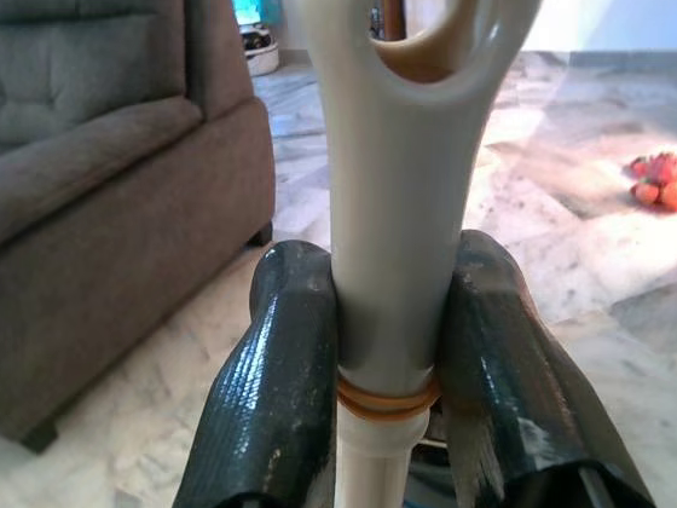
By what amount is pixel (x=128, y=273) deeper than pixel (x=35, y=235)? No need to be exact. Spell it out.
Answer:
One hundred sixty-five millimetres.
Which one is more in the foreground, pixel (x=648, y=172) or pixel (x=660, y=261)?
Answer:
Pixel (x=660, y=261).
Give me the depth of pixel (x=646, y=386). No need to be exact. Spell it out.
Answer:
Nine hundred seventy-one millimetres.
